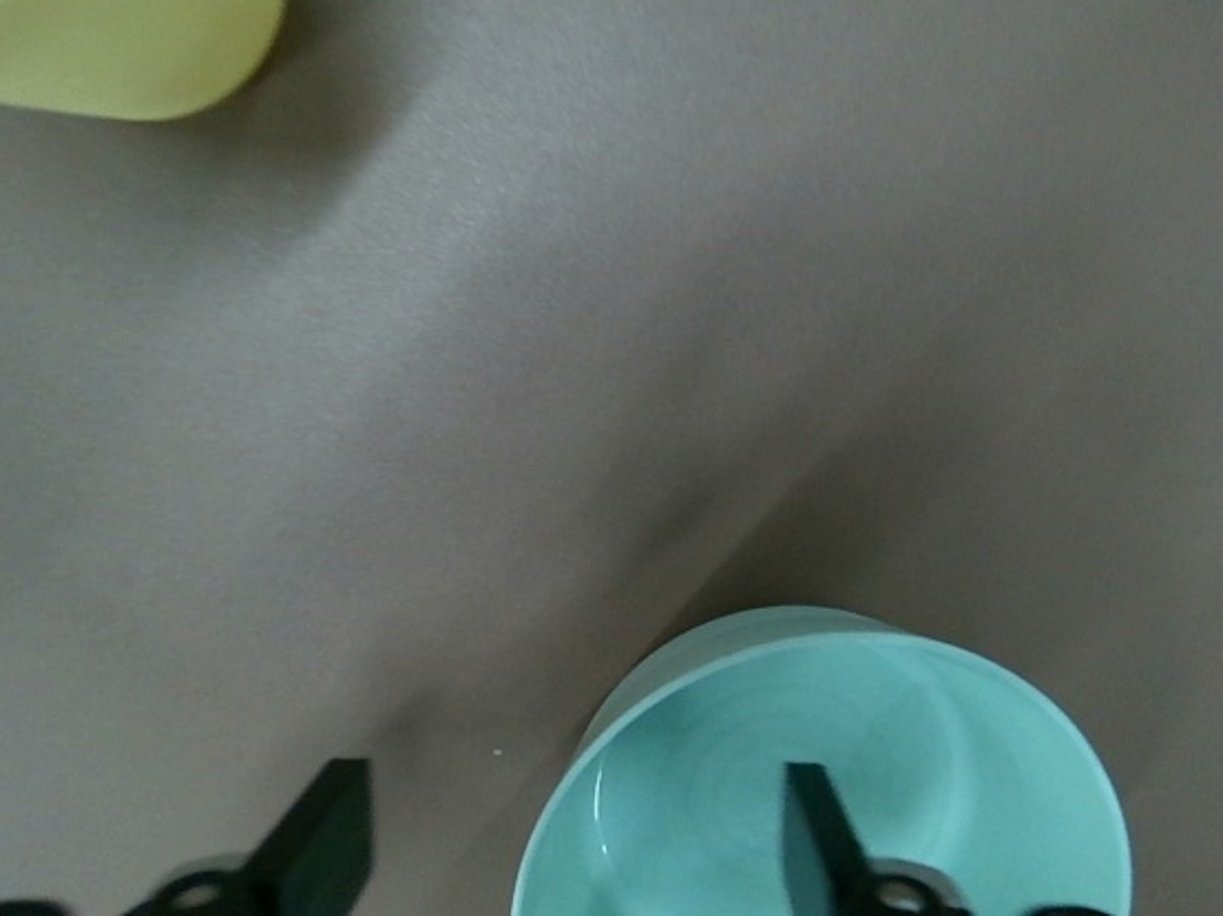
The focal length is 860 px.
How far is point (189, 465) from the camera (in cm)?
17.5
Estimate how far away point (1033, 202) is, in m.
0.175
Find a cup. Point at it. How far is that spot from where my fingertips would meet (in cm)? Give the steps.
Where the fingertips would meet: at (579, 791), depth: about 16.4 cm
Cup: at (653, 883), depth: about 19.7 cm
Forward = object depth - fingertip depth = 19.7 - 16.4 = 3.3 cm
Right of the fingertips: about 1.5 cm
Down from the fingertips: about 3.4 cm
Total distance = sqrt(forward^2 + right^2 + down^2) = sqrt(3.3^2 + 1.5^2 + 3.4^2) = 5.0 cm
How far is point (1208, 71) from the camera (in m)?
0.172
